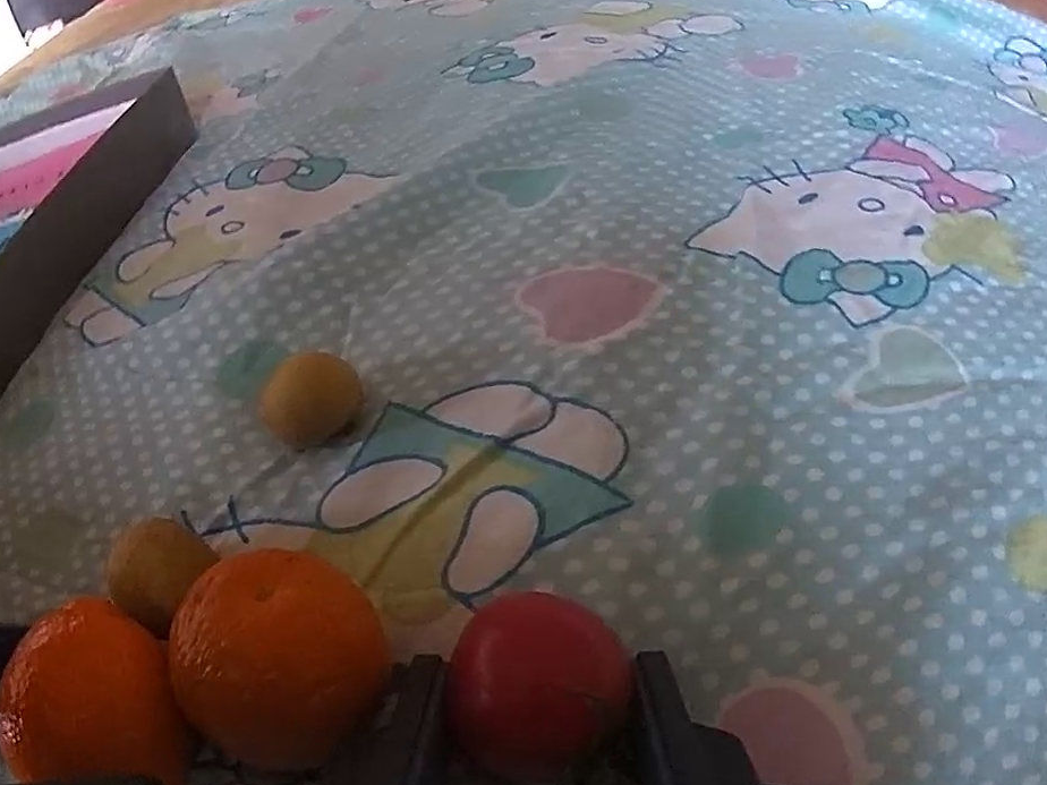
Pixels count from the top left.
> Could a parallel gripper set to 2 centimeters close around the red tomato at <541, 676>?
no
> In this picture, how far from the camera is the pale blue cartoon-cat sheet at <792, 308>?
16.3 centimeters
> how far is the red tomato at <541, 676> from the pale blue cartoon-cat sheet at <792, 308> in real life
11.4 centimeters
> Depth reading at the red tomato at <541, 676>?
10.4 centimeters
